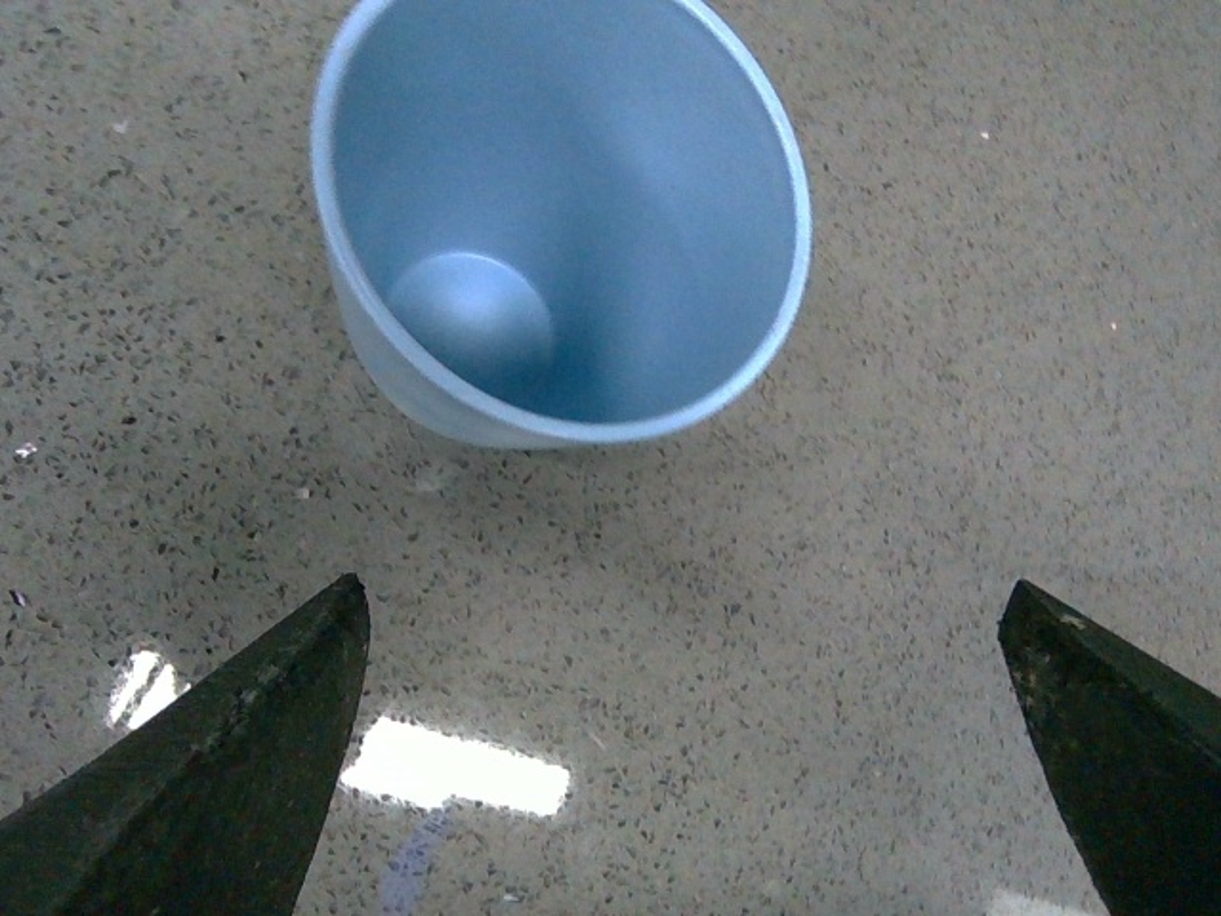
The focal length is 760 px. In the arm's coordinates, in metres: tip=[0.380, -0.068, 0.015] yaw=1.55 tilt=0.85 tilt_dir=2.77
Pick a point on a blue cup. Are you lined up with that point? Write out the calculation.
Blue cup: at (561, 189)
Where the gripper would land if lowered vertically: (483, 637)
Error right in the picture ≈ -0.002 m
Error up in the picture ≈ 0.099 m
Picture right, in the arm's axes = (cos(yaw), sin(yaw)) = (cos(1.55), sin(1.55)) = (0.021, 1.000)
Picture up, in the arm's axes = (-sin(yaw), cos(yaw)) = (-1.000, 0.021)
Move = error right × picture right + error up × picture up = -0.002 × (0.021, 1.000) + 0.099 × (-1.000, 0.021) = (-0.099, 0.000) m
Target = tip + move = (0.380, -0.068) + (-0.099, 0.000) = (0.281, -0.068) m
Distance to move = √((-0.099)² + 0.000²) = 0.099 m
Lined up (within 0.02 m)? 0.099 ≥ 0.02, so no
